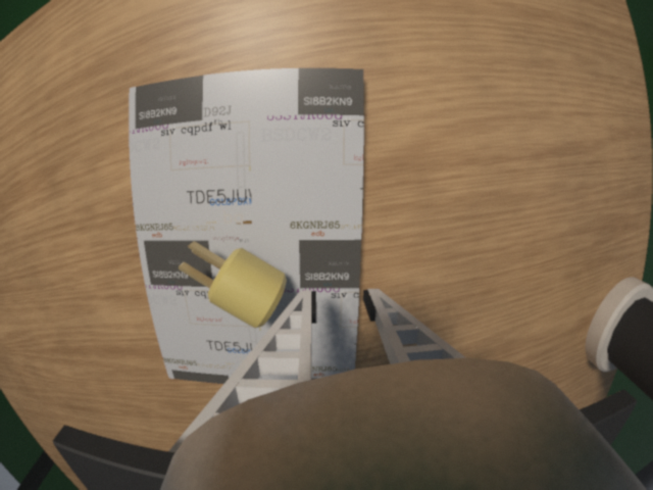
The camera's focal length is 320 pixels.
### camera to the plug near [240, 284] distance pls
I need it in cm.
13.4

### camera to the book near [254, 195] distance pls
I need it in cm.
15.6

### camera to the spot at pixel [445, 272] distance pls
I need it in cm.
18.1

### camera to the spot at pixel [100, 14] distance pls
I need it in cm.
12.8

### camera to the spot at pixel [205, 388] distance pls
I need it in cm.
20.3

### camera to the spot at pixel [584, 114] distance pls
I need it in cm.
15.3

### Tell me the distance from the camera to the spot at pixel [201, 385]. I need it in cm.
20.2

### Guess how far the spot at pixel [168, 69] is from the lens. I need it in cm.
14.4

